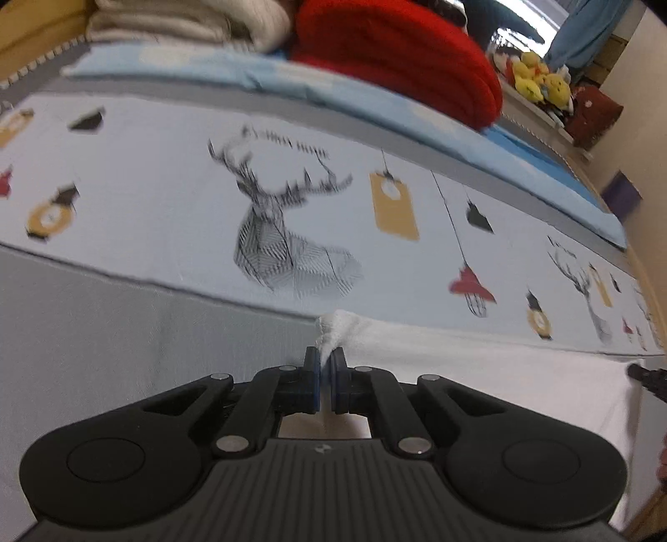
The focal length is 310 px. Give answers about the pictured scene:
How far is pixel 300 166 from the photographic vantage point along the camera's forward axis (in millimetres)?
364

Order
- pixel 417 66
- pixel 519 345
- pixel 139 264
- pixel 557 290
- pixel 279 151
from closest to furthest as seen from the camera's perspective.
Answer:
pixel 139 264
pixel 519 345
pixel 279 151
pixel 557 290
pixel 417 66

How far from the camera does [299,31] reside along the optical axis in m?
0.514

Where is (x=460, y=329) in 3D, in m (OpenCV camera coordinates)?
(0.140, 0.053, 0.300)

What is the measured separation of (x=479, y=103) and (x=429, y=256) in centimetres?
56.0

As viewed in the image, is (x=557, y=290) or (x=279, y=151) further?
(x=557, y=290)

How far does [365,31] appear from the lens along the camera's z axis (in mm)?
499

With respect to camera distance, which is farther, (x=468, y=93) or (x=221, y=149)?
(x=468, y=93)

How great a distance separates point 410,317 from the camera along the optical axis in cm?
28.8

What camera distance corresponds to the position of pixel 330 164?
0.387 m

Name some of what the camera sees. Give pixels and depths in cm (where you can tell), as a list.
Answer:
- small white cotton garment (480, 367)
- deer-print sheet (271, 234): 28.9 cm
- grey bed cover (104, 334): 18.5 cm

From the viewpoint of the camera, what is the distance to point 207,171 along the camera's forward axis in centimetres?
30.9

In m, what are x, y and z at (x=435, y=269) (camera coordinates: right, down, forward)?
(0.125, -0.011, 0.339)

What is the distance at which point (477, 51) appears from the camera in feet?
1.764

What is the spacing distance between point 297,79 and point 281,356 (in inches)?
19.94

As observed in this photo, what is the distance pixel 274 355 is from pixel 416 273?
18.0 centimetres

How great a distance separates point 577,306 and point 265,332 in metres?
0.541

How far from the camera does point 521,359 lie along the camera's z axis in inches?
11.35
